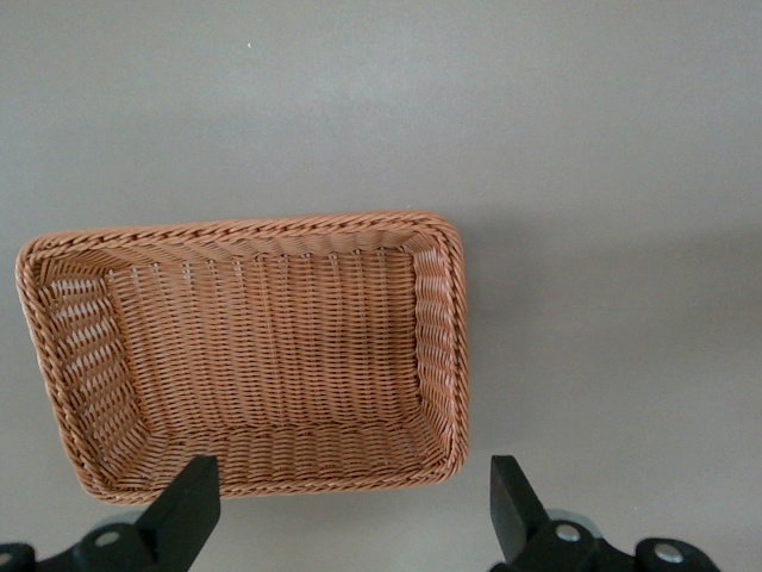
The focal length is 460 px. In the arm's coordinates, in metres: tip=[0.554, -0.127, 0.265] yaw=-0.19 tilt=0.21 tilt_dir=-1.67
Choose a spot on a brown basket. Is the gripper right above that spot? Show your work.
Brown basket: pixel (289, 348)
Going straight down, the gripper lands at: (366, 275)
Error right in the picture ≈ -0.074 m
Error up in the picture ≈ -0.067 m
Picture right, in the arm's axes = (cos(yaw), sin(yaw)) = (cos(-0.19), sin(-0.19)) = (0.982, -0.189)
Picture up, in the arm's axes = (-sin(yaw), cos(yaw)) = (0.189, 0.982)
Move = error right · picture right + error up · picture up = -0.074 · (0.982, -0.189) + (-0.067) · (0.189, 0.982) = (-0.085, -0.052) m
New position = tip + move = (0.554, -0.127) + (-0.085, -0.052) = (0.469, -0.179) m
Distance to move = √((-0.085)² + (-0.052)²) = 0.100 m
Lined up (within 0.02 m)? 0.100 ≥ 0.02, so no
